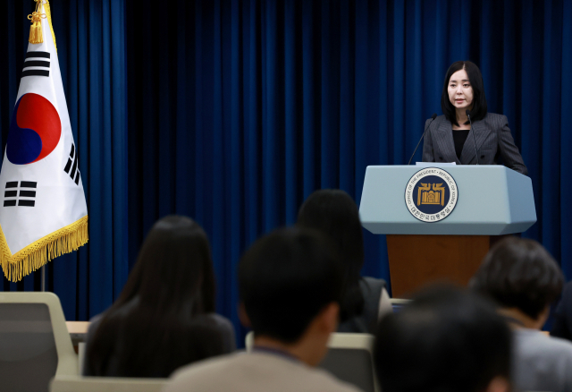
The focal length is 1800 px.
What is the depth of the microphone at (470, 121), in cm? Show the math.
Edges: (467, 109), (477, 164)
True span parallel to the image plane ≈ 24.0 cm
Apparent span = sqrt((477 - 467)^2 + (164 - 109)^2) = 56 px
Depth = focal length * true span / apparent span = 1800 * 24.0 / 56 = 771.4 cm
